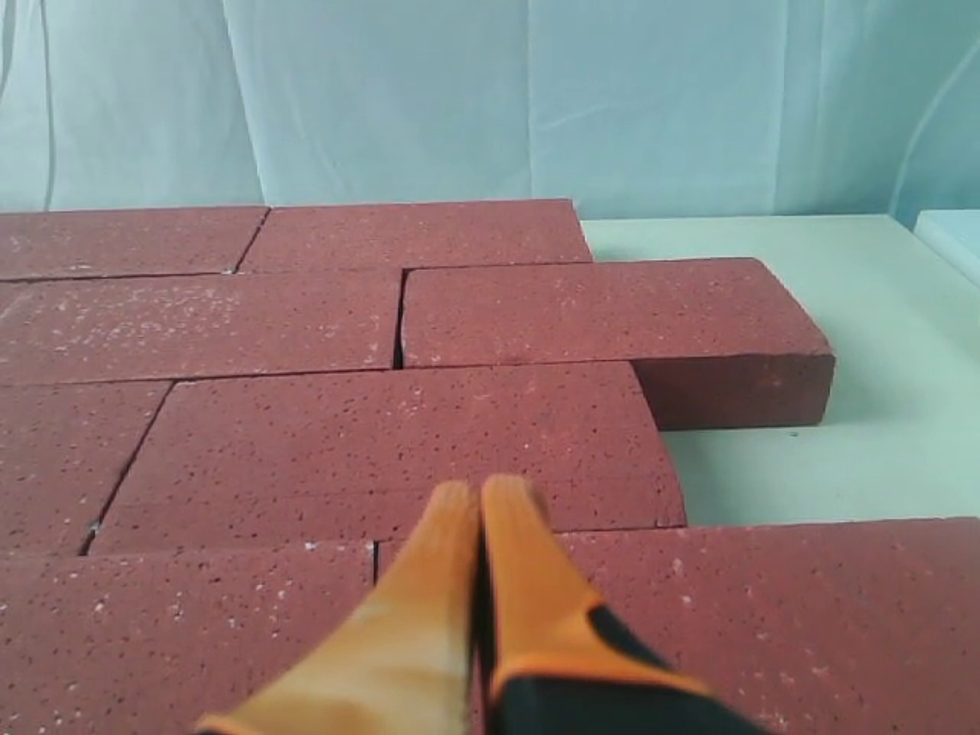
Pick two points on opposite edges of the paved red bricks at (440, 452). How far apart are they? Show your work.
True size ≈ 23.6 cm
Edge pixels: (133, 467), (662, 442)
Apparent size = sqrt((662 - 133)^2 + (467 - 442)^2) = 530 px
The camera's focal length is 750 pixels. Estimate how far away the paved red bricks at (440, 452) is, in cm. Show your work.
Distance from the camera = focal length * true size / apparent size = 750 * 23.6 / 530 = 33.4 cm
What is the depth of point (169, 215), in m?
0.59
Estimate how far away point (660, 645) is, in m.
0.26
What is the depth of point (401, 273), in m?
0.49
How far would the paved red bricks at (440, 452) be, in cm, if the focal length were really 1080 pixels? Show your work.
Distance from the camera = focal length * true size / apparent size = 1080 * 23.6 / 530 = 48.1 cm
